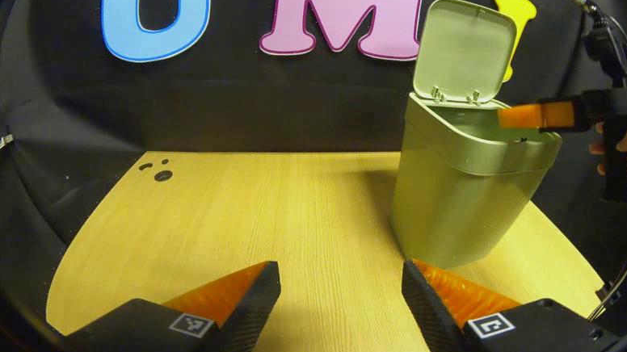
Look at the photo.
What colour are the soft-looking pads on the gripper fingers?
The pads are orange.
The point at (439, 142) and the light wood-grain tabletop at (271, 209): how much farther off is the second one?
About 9.0 inches
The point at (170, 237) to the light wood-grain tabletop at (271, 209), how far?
About 8.2 inches
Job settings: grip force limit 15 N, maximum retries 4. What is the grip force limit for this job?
The grip force limit is 15 N.
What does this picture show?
An open-lidded bin stands on a wooden tabletop in front of a black backdrop with colourful letters, with gripper fingers at the bottom edge and another gripper reaching in from the right.
